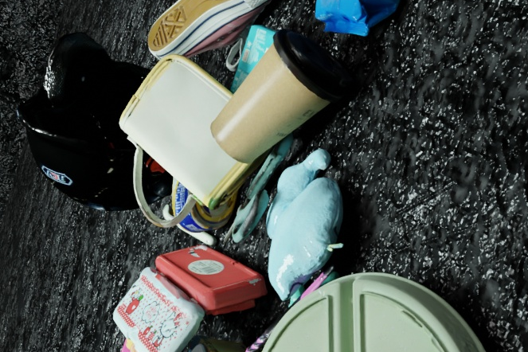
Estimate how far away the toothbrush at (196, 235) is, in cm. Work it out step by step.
Edge pixels: (162, 208), (214, 245)
True span across the view ~ 8.9 cm
Apparent span = sqrt((214 - 162)**2 + (245 - 208)**2) = 64 px
Focal length ~ 730 px
Depth = focal length * true span / apparent span = 730 * 8.9 / 64 = 101.5 cm
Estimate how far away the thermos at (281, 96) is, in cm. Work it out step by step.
Edge pixels: (321, 46), (238, 161)
True span across the view ~ 14.5 cm
Apparent span = sqrt((321 - 238)**2 + (161 - 46)**2) = 142 px
Depth = focal length * true span / apparent span = 730 * 14.5 / 142 = 74.5 cm
